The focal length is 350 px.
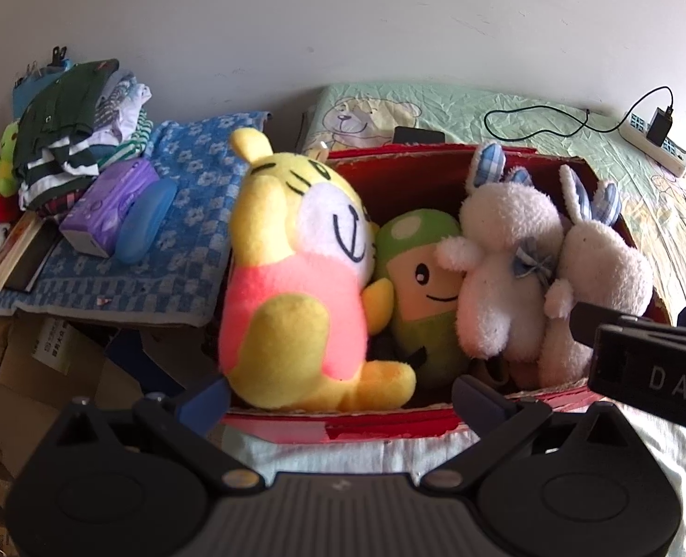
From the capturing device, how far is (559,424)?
0.249 ft

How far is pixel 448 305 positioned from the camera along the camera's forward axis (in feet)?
0.705

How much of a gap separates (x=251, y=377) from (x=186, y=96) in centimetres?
69.3

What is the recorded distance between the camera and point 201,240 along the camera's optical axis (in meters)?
0.401

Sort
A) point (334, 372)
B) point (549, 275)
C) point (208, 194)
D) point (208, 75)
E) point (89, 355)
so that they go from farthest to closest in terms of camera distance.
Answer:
point (89, 355)
point (208, 75)
point (208, 194)
point (549, 275)
point (334, 372)

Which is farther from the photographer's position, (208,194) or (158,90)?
(158,90)

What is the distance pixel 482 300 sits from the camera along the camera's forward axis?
0.619 feet

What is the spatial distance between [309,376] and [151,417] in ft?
0.235

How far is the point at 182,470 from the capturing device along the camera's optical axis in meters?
0.057

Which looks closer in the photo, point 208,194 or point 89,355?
point 208,194

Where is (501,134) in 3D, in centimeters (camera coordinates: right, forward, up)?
(24.1, 45.8, 22.4)

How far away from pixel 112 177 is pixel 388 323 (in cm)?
44.8

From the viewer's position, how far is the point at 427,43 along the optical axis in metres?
0.483

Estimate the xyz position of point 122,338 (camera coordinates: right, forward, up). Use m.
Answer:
(-0.534, 0.707, -0.140)

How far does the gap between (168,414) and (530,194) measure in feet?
0.723

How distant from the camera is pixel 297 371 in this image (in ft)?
0.430

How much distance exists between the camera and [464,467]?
61 millimetres

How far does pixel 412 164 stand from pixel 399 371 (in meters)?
0.155

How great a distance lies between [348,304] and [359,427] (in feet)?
0.217

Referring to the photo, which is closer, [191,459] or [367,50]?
[191,459]

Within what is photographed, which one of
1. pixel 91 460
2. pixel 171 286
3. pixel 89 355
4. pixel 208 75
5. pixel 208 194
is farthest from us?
pixel 89 355

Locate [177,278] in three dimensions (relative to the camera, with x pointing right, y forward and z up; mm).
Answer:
(-194, 374, 2)

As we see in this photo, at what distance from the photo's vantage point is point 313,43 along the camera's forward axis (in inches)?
19.94
